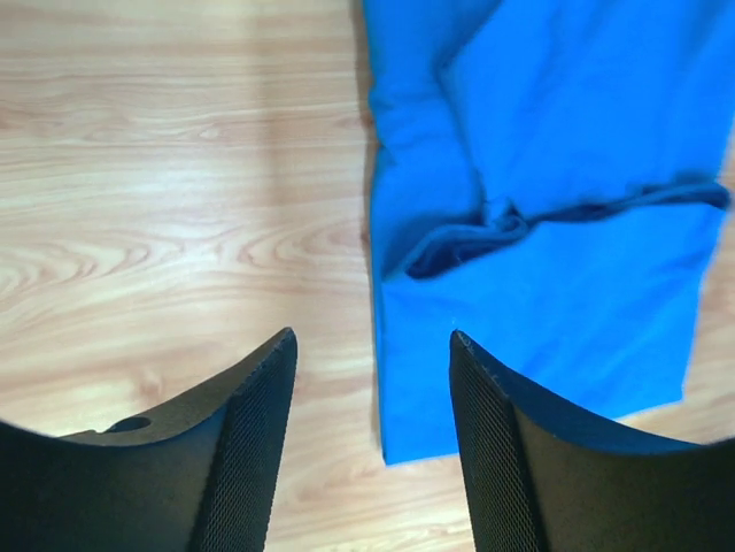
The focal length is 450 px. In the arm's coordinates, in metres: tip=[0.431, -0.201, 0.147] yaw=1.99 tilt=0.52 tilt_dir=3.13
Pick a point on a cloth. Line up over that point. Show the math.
Cloth: pixel (549, 204)
Going straight down, the gripper lands at: (322, 229)
Error right in the picture ≈ 0.141 m
Error up in the picture ≈ 0.013 m
Picture right, in the arm's axes = (cos(yaw), sin(yaw)) = (cos(1.99), sin(1.99)) = (-0.407, 0.913)
Picture up, in the arm's axes = (-sin(yaw), cos(yaw)) = (-0.913, -0.407)
Move = error right × picture right + error up × picture up = 0.141 × (-0.407, 0.913) + 0.013 × (-0.913, -0.407) = (-0.069, 0.123) m
Target = tip + move = (0.431, -0.201) + (-0.069, 0.123) = (0.362, -0.078) m
Length of the move = √((-0.069)² + 0.123²) = 0.141 m
Lined up before the move (within 0.02 m)? 0.141 ≥ 0.02, so no
